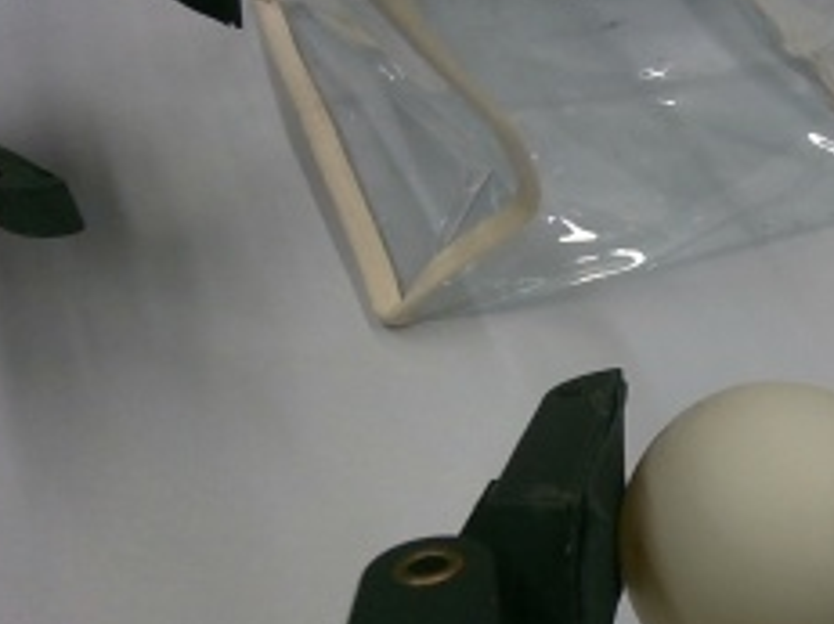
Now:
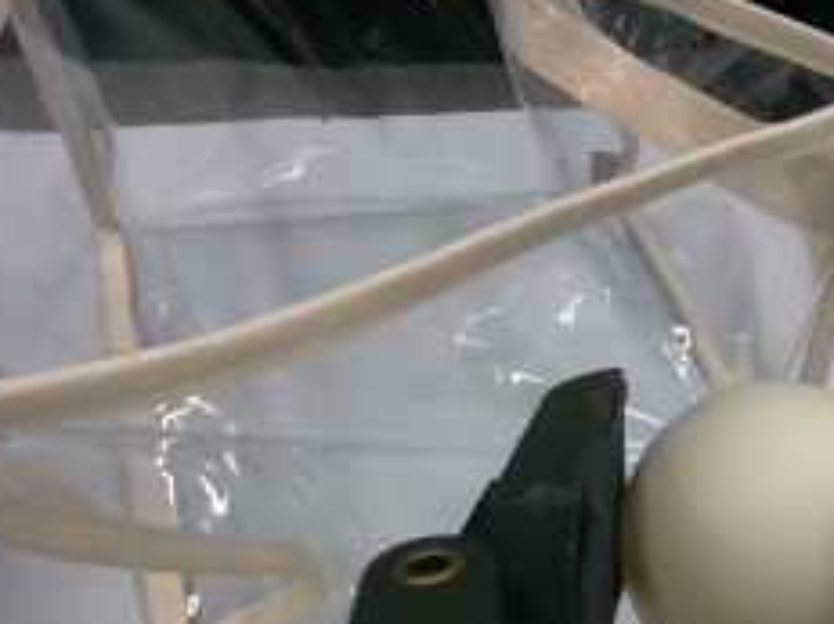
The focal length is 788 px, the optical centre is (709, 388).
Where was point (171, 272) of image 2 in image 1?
[325, 32]
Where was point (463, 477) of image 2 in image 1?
[623, 184]
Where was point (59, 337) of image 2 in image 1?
[237, 80]
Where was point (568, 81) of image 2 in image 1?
out of view
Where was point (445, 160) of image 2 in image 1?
out of view
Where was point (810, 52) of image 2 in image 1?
out of view
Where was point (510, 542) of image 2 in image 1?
on the gripper
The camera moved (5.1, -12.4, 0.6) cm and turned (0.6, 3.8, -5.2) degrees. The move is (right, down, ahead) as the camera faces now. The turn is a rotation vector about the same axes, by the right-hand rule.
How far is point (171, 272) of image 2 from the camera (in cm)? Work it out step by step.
In image 1: (325, 32)
Lens distortion: small
With the camera's turn undone = (325, 32) rotated by (-0.6, -3.8, 5.2) degrees = (295, -7)
Parallax in y = -7 - 272 = -279 px
Pixels from centre = -7 - 388 = -395 px
Depth = (focal length × move down - pixels from centre × move ahead) / parallax = (788 × (-12.4) - (-395) × 0.6) / (-279) = (-9771.2 - (-237)) / (-279) = -9534.2 / (-279) = 34.2 cm
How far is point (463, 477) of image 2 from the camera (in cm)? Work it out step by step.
In image 1: (623, 184)
Lens distortion: small
With the camera's turn undone = (623, 184) rotated by (-0.6, -3.8, 5.2) degrees = (589, 182)
Parallax in y = 182 - 477 = -295 px
Pixels from centre = 182 - 388 = -206 px
Depth = (focal length × move down - pixels from centre × move ahead) / parallax = (788 × (-12.4) - (-206) × 0.6) / (-295) = (-9771.2 - (-123.6)) / (-295) = -9647.6 / (-295) = 32.7 cm
